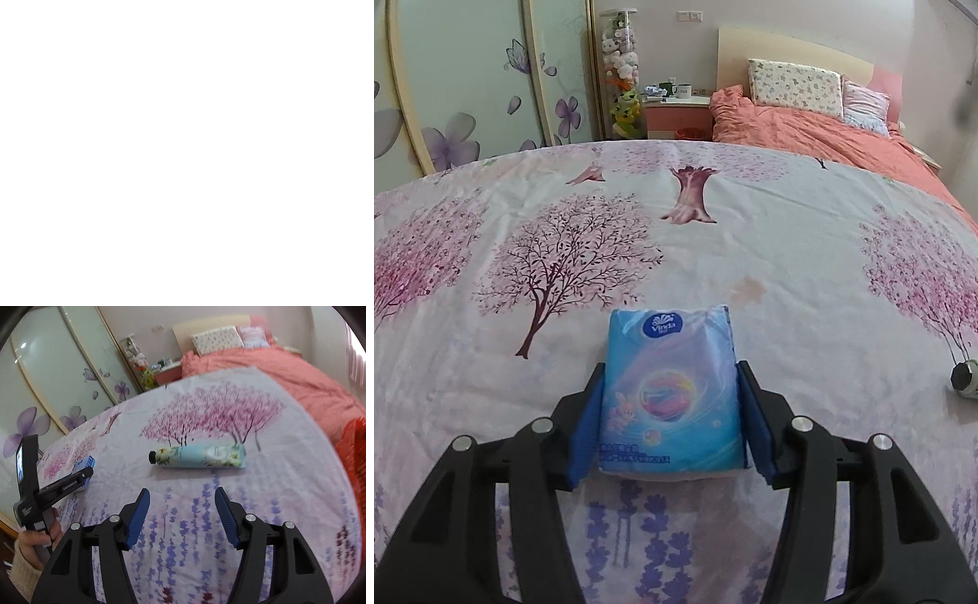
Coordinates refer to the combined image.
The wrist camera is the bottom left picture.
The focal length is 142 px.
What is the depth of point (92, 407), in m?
1.156
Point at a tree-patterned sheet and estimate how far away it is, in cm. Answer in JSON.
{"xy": [286, 489], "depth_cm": 10.7}
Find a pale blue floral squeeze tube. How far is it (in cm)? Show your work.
Pixel: (198, 456)
Edge pixels: (197, 444), (197, 468)
Size in the image = 468 − 444 = 24 px
Real size ≈ 2.7 cm
Depth = focal length × real size ÷ size in the image = 142 × 2.7 ÷ 24 = 16.0 cm
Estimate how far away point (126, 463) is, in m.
0.207
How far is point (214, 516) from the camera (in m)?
0.120
